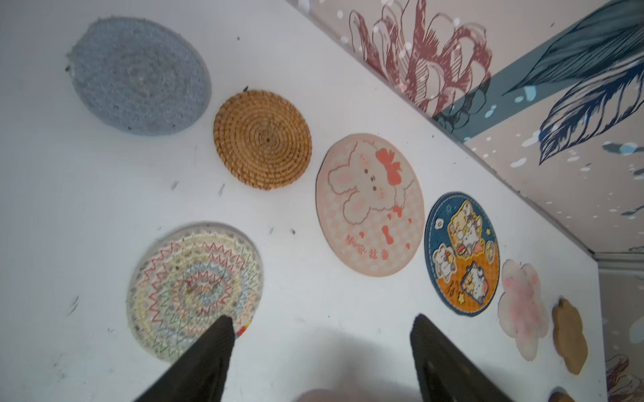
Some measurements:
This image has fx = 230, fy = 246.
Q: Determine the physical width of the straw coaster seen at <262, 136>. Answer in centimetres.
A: 10.5
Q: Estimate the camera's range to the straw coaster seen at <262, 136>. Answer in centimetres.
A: 25.0
